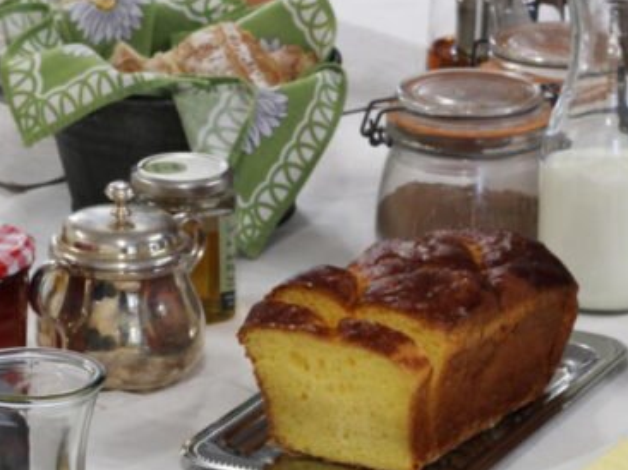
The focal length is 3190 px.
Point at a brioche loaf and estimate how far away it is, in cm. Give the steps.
Position in the image: (410, 347)
Edge pixels: (263, 395), (575, 292)
Size in the image = sqrt((575 - 263)**2 + (395 - 292)**2) = 329 px
Real size ~ 19.9 cm
Depth = focal length * real size / size in the image = 3190 * 19.9 / 329 = 193.0 cm
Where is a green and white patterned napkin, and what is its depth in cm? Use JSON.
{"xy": [206, 107], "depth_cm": 220.8}
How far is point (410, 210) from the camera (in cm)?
218.8
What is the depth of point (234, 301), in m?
2.178
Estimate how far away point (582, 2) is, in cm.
214.0
